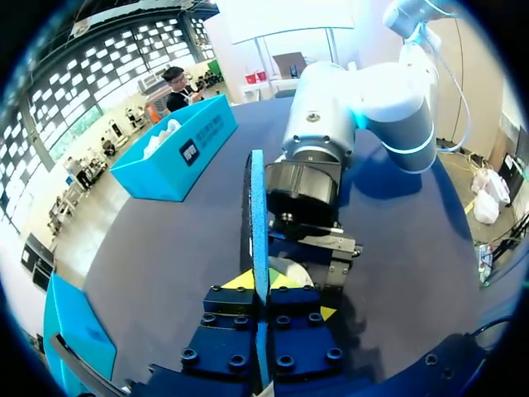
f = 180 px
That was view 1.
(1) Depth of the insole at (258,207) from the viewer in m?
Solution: 0.092 m, roughly.
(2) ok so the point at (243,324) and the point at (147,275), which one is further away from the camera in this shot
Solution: I'd go with the point at (147,275).
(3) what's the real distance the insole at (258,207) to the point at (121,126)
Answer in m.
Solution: Estimated: 8.939 m.
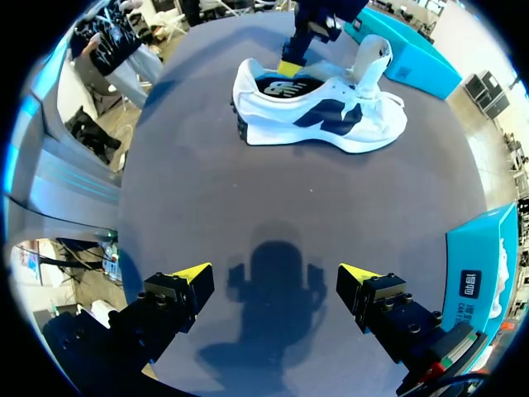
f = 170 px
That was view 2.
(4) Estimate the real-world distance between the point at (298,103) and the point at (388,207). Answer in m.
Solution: My estimate is 0.203 m.
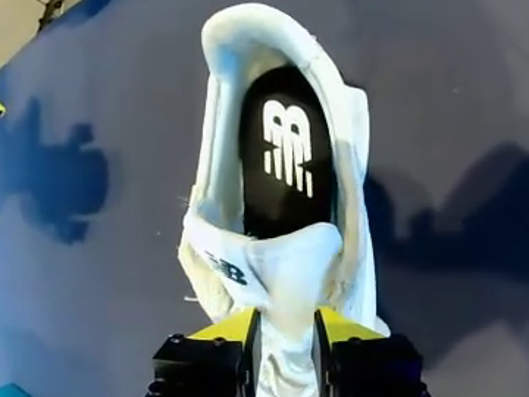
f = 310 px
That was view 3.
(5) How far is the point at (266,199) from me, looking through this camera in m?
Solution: Somewhere near 0.189 m.
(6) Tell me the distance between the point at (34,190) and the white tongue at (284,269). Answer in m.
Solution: They're about 0.394 m apart.
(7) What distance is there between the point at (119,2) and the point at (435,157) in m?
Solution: ~0.402 m
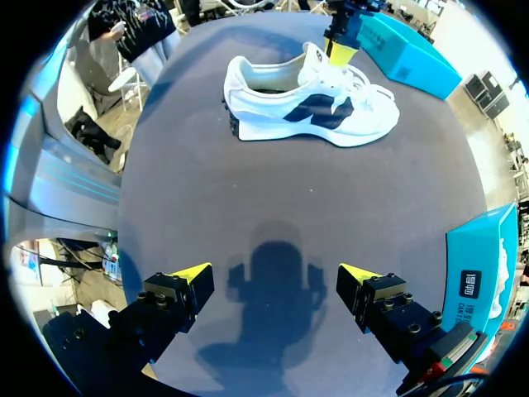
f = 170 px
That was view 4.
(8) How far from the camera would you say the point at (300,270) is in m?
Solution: It's roughly 0.219 m from the lens.
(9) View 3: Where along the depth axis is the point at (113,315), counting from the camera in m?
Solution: 0.276 m or so.
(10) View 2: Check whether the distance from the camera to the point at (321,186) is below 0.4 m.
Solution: yes
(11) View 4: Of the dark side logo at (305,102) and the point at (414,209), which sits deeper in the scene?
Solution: I think the point at (414,209).
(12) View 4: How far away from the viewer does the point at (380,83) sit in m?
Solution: Looks like 0.299 m.
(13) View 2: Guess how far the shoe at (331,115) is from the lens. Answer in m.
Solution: 0.193 m.
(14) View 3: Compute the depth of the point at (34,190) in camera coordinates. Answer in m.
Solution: Around 0.338 m.
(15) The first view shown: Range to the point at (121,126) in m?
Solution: Roughly 5.354 m.
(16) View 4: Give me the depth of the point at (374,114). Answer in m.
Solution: Approximately 0.201 m.
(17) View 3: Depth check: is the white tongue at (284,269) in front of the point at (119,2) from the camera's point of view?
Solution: yes
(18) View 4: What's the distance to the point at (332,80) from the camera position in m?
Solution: I'd estimate 0.162 m.
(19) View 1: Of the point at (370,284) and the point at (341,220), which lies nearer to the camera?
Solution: The point at (370,284).
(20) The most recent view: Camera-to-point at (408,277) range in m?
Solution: Somewhere near 0.209 m.
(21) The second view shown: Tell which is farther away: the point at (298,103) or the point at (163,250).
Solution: I think the point at (163,250).
